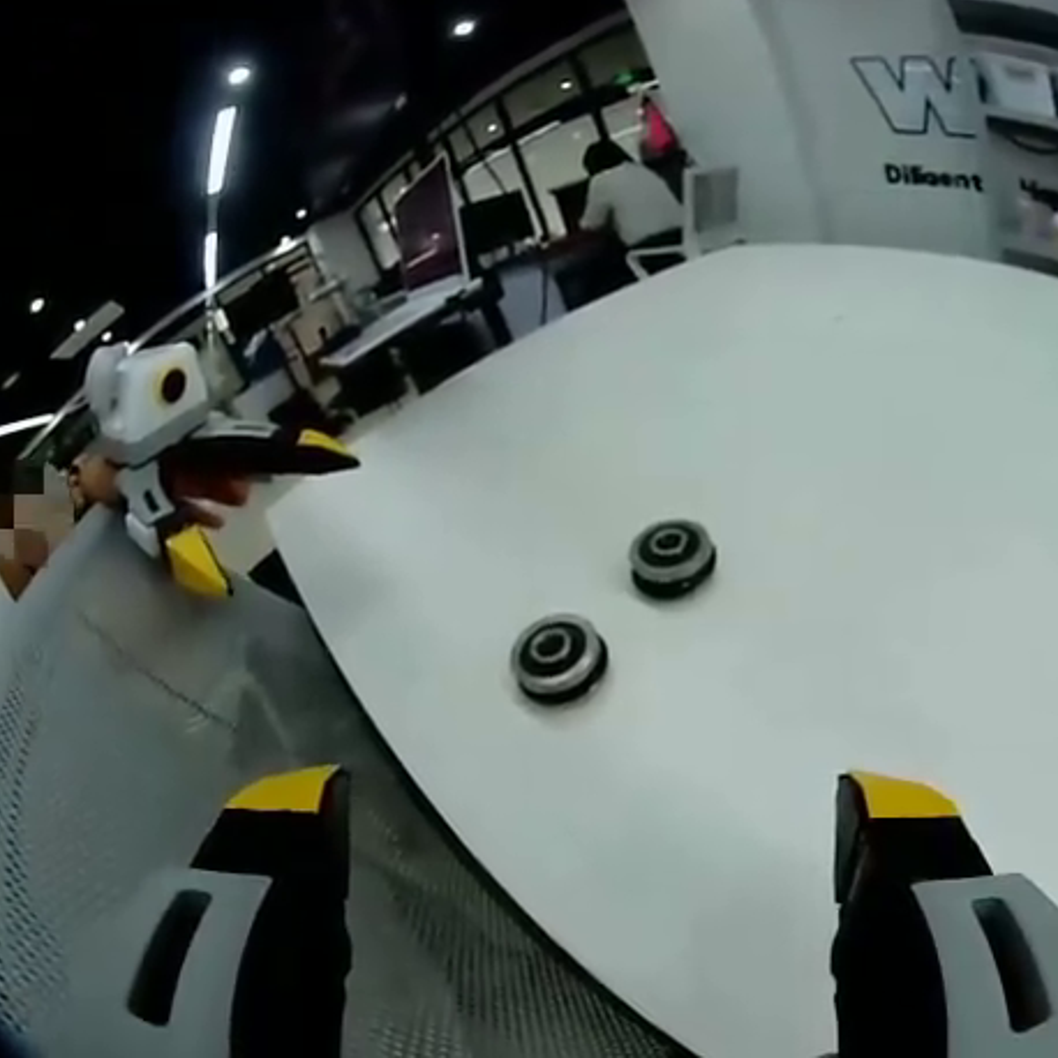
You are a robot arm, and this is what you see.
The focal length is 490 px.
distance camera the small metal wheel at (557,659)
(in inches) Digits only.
8.0
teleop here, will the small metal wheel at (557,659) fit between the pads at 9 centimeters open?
Yes.
